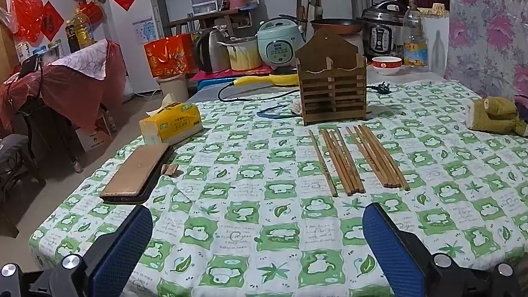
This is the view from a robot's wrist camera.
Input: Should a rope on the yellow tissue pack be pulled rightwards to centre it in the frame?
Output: yes
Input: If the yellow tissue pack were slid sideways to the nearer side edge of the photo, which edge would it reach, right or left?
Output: left
